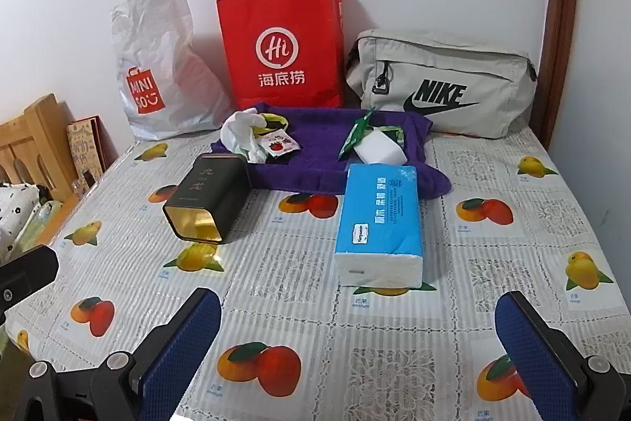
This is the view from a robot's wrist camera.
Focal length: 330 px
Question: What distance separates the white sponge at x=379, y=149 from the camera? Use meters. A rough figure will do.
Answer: approximately 0.47 m

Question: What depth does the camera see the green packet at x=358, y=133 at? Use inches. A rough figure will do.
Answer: approximately 21 in

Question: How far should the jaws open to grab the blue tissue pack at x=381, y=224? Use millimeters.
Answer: approximately 86 mm

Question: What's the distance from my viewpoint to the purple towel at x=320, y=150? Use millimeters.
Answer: approximately 563 mm

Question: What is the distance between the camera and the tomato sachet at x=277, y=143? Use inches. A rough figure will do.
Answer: approximately 21 in

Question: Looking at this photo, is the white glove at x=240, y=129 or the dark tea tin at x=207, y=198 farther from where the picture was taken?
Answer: the white glove

